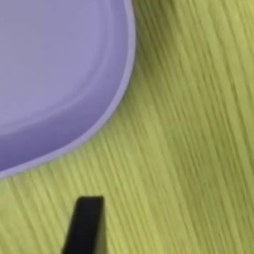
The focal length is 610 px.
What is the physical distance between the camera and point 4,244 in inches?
12.74

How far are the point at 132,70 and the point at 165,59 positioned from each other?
0.017 meters

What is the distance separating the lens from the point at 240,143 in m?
0.292

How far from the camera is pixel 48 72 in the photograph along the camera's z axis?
0.975 ft

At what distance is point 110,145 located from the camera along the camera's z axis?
30.2cm

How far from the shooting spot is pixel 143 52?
0.945 feet

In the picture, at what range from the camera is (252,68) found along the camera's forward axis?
282 millimetres

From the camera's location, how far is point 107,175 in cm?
30.6

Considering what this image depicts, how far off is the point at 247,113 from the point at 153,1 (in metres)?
0.069

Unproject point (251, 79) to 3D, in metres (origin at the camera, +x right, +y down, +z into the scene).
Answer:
(0.058, -0.022, 0.284)

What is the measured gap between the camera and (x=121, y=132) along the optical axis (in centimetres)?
29.9

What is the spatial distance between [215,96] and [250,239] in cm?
7.6

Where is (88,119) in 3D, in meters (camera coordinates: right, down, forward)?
(-0.018, -0.003, 0.285)

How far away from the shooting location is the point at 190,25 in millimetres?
282

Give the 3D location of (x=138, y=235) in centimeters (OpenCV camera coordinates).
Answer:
(0.6, 5.6, 31.1)
